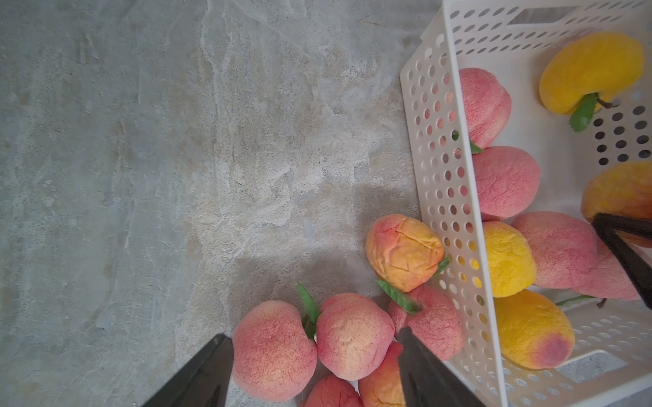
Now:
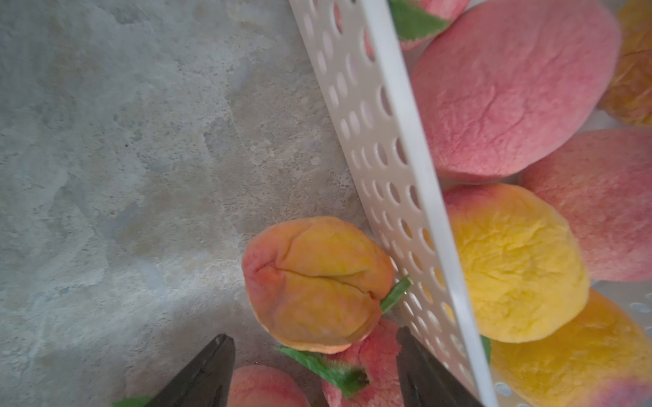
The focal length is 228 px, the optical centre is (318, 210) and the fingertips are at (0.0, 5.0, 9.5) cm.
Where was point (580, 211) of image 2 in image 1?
[535, 244]
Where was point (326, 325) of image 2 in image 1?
[416, 261]
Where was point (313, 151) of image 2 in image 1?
[401, 189]
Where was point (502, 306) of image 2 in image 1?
[497, 269]
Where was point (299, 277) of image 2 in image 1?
[406, 236]
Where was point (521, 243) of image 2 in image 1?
[506, 241]
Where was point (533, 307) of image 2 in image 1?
[511, 269]
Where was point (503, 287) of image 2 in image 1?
[498, 258]
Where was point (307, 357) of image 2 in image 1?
[392, 288]
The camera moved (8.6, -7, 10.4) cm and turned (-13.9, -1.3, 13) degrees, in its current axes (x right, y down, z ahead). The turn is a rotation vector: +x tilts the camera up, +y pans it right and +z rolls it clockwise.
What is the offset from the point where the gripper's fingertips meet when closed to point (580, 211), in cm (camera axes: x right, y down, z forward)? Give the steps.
Match in image 1: (535, 244)
Lens distortion: small
With the camera's turn undone = (535, 244) rotated by (13.9, 1.3, -13) degrees = (545, 136)
Parallax in y = 136 − 211 = -75 px
Pixels from centre = 136 − 210 = -74 px
Depth = (focal length × move down − pixels from centre × move ahead) ÷ parallax = (228 × (-7) − (-74) × 10.4) ÷ (-75) = (-1596 − (-769.6)) ÷ (-75) = -826.4 ÷ (-75) = 11.0 cm
Right of the camera = (x − centre x) × depth ÷ focal length = (580 − 318) × 11.0 ÷ 228 = 12.6 cm
Down from the camera = (y − centre y) × depth ÷ focal length = (211 − 210) × 11.0 ÷ 228 = 0.0 cm
From the fingertips = (right, down, depth) − fingertips = (12.6, 0.0, 11.0) − (0.0, 5.0, 9.5) = (12.6, -5.0, 1.5) cm
Between the fingers? no
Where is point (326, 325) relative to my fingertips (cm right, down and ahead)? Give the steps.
Match in image 1: (416, 261)
Lens distortion: small
With the camera's turn undone = (416, 261) rotated by (13.9, 1.3, -13) degrees = (424, 182)
Parallax in y = 182 − 325 = -143 px
Pixels from centre = 182 − 210 = -28 px
Depth = (focal length × move down − pixels from centre × move ahead) ÷ parallax = (228 × (-7) − (-28) × 10.4) ÷ (-143) = (-1596 − (-291.2)) ÷ (-143) = -1304.8 ÷ (-143) = 9.1 cm
Right of the camera ≈ 0.3 cm
Down from the camera ≈ 4.3 cm
From the fingertips = (right, down, depth) − fingertips = (0.3, 4.3, 9.1) − (0.0, 5.0, 9.5) = (0.3, -0.7, -0.4) cm
Between the fingers? yes
